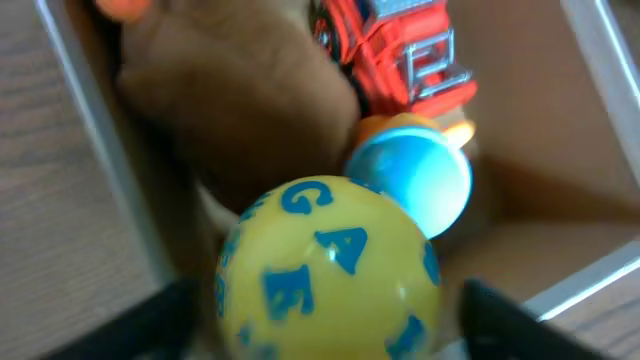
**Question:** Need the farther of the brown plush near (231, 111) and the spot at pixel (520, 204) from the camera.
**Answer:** spot at pixel (520, 204)

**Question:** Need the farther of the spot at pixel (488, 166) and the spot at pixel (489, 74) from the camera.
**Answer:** spot at pixel (488, 166)

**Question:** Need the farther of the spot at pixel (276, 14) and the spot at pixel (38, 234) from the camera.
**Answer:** spot at pixel (38, 234)

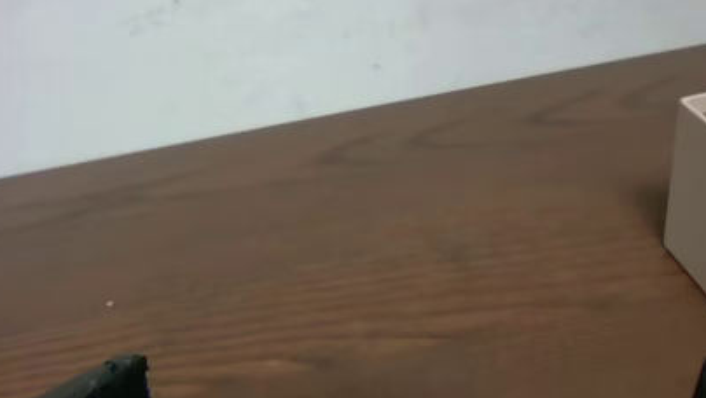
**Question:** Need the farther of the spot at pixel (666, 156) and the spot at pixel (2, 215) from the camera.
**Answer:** spot at pixel (2, 215)

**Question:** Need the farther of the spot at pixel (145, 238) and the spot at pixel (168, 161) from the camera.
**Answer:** spot at pixel (168, 161)

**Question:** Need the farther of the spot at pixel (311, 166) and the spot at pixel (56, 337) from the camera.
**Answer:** spot at pixel (311, 166)

